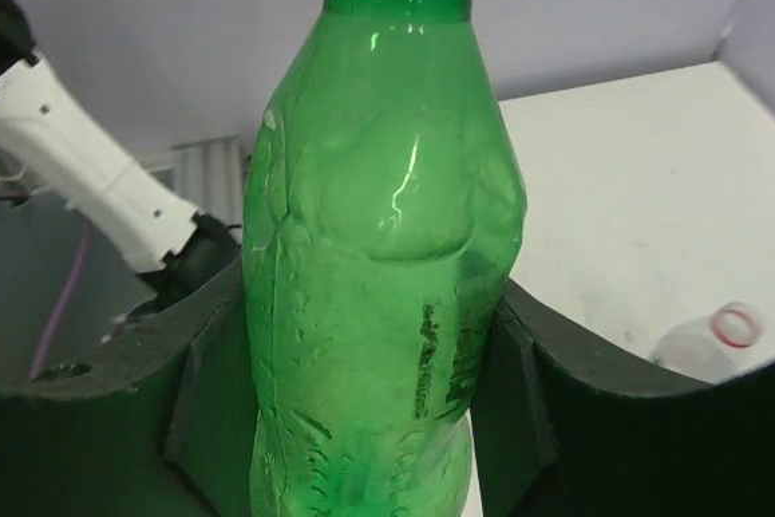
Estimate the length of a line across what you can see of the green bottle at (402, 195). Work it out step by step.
Actual span ≈ 5.1 cm
Opposite edges: (245, 195), (524, 195)
Apparent span = 524 - 245 = 279 px
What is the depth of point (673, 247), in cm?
67.1
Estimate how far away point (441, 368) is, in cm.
10.7
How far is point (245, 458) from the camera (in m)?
0.117
